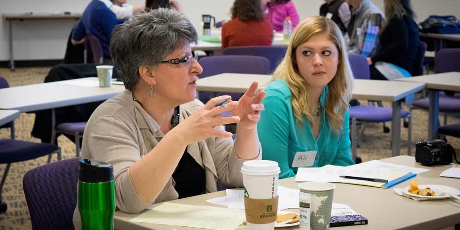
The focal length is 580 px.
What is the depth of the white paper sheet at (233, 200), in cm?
184.3
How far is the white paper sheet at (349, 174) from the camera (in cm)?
212.1
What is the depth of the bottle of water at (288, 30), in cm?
708.6
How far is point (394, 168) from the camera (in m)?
2.236
